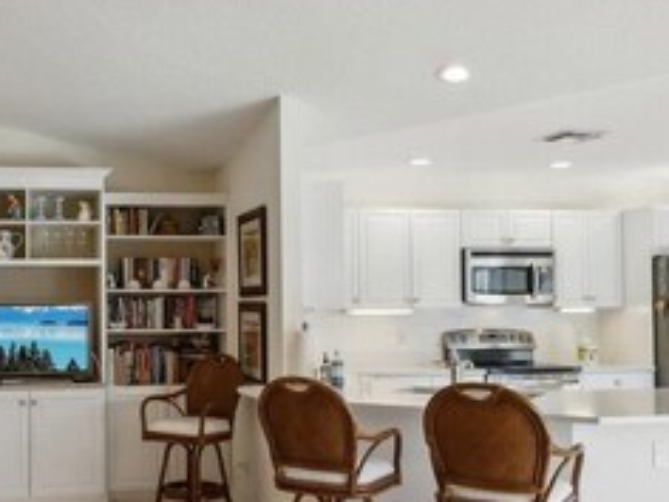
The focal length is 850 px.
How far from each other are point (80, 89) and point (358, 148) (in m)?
1.87

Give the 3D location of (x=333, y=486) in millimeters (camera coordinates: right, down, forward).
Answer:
(-26, 1032, 3754)

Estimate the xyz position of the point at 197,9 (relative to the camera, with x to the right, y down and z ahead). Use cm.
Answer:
(-65, -110, 392)

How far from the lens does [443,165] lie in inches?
259

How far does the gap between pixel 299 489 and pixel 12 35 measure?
2.70 meters

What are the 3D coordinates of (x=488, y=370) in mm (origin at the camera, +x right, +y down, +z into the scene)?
(1075, 897, 6675)

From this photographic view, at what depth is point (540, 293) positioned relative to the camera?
6.94 m

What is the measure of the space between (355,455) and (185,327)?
8.17 feet

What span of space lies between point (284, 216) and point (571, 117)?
1.72 metres

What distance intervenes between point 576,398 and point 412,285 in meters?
2.43

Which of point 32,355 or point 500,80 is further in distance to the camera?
point 32,355

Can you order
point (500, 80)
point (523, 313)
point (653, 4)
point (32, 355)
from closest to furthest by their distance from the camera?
point (653, 4) < point (500, 80) < point (32, 355) < point (523, 313)

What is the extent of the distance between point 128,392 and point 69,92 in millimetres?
2065

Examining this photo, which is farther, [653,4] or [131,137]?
[131,137]

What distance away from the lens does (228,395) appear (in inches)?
210

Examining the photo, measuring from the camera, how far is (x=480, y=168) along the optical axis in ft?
22.3

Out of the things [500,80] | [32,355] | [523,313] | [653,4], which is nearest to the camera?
[653,4]

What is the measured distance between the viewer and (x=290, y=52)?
14.2 feet

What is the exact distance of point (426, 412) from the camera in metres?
3.52

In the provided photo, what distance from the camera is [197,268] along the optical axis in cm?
605

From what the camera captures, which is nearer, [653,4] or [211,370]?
[653,4]

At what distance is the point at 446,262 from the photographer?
6753 millimetres

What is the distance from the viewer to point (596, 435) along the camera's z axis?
154 inches
